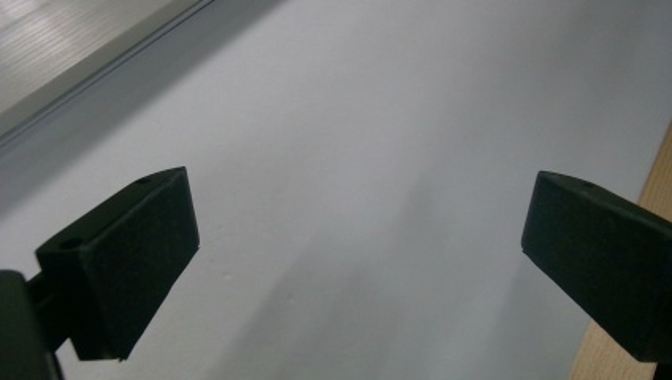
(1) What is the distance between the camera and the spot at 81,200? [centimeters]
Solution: about 15.9 cm
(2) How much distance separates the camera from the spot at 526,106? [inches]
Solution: about 7.0 in
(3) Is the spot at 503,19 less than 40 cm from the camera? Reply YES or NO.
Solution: YES
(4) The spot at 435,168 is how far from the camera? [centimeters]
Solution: about 16.1 cm
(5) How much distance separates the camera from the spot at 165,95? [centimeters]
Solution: about 19.1 cm
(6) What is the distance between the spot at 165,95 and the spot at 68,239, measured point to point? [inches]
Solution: about 6.0 in
